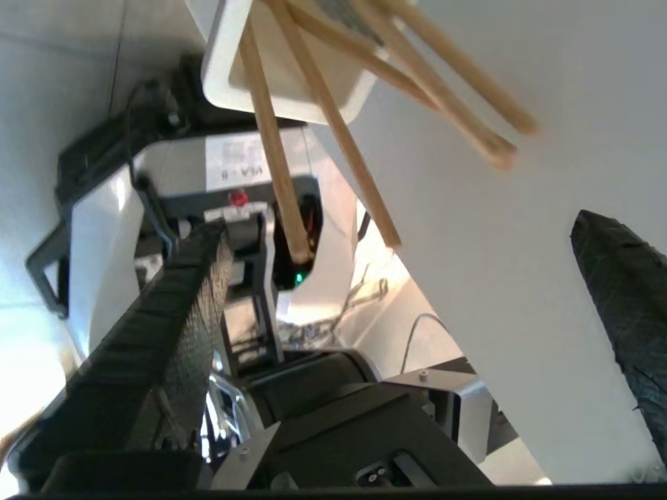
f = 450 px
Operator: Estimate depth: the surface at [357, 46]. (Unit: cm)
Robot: Depth: 19.1cm.
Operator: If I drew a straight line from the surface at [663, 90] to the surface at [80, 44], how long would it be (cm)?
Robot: approx 76.4cm
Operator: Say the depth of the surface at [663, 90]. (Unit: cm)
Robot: Looks like 13.9cm.
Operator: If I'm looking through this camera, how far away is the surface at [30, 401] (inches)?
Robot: Depth: 50.3in.
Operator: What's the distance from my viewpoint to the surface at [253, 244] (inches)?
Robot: Somewhere near 32.6in.
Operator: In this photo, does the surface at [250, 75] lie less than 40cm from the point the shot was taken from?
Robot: yes
